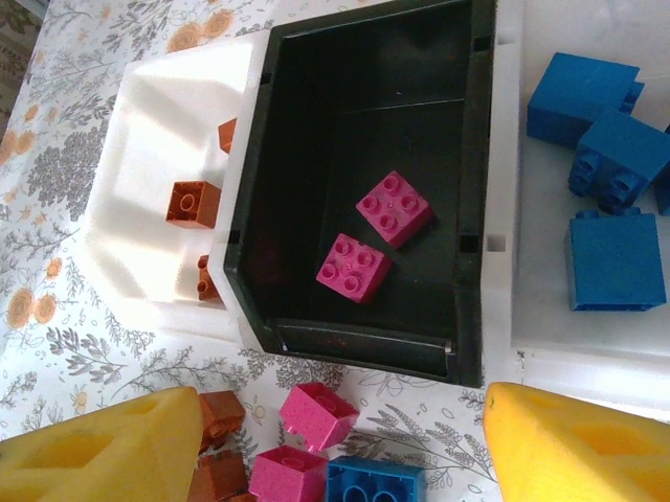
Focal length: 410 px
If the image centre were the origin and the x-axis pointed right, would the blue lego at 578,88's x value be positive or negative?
Positive
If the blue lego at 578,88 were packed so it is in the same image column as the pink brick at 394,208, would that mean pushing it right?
No
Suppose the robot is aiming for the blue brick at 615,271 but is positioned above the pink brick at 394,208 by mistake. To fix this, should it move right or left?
Right
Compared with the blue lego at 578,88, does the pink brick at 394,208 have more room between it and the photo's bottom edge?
No
